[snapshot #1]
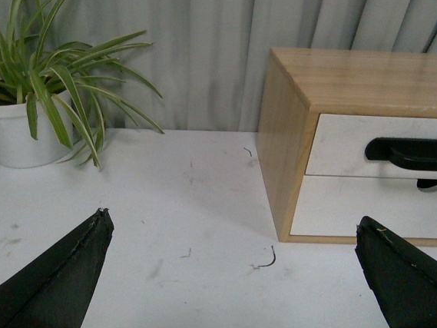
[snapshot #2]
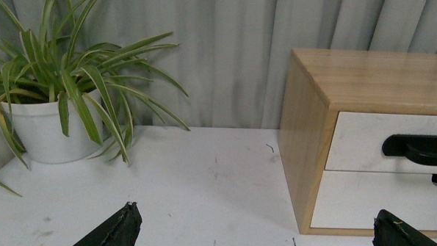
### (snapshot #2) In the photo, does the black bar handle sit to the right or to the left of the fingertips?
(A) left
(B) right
B

